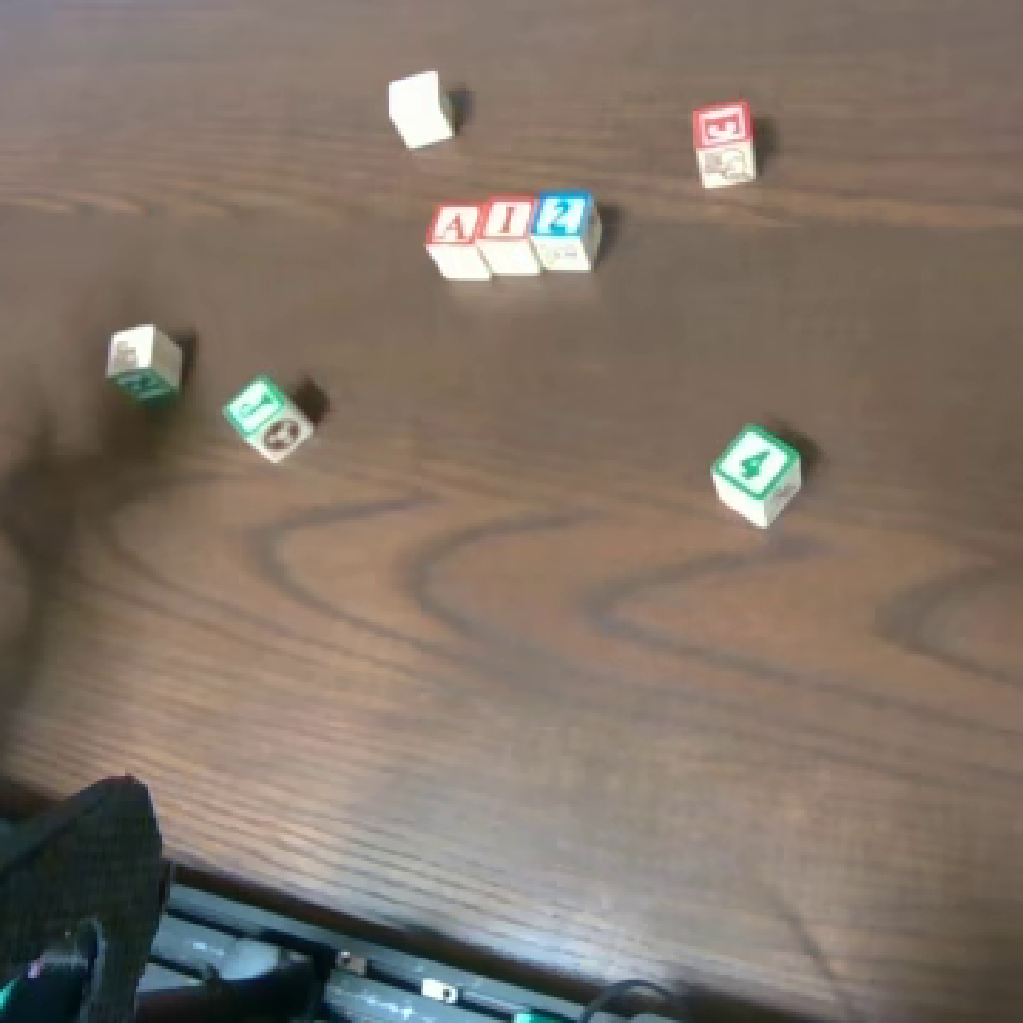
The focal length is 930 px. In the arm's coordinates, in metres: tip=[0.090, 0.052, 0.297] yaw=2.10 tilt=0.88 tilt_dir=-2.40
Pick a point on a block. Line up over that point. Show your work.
Block: pixel (757, 473)
Going straight down, the gripper lands at: (790, 907)
Offset right in the picture ≈ 0.002 m
Offset up in the picture ≈ 0.178 m
Picture right, in the arm's axes = (cos(yaw), sin(yaw)) = (cos(2.10), sin(2.10)) = (-0.505, 0.863)
Picture up, in the arm's axes = (-sin(yaw), cos(yaw)) = (-0.863, -0.505)
Move = offset right · picture right + offset up · picture up = 0.002 · (-0.505, 0.863) + 0.178 · (-0.863, -0.505) = (-0.155, -0.088) m
Goal = tip + move = (0.090, 0.052) + (-0.155, -0.088) = (-0.065, -0.036) m
Length of the move = √((-0.155)² + (-0.088)²) = 0.178 m
Lined up to begin with (within 0.02 m)? 0.178 ≥ 0.02, so no
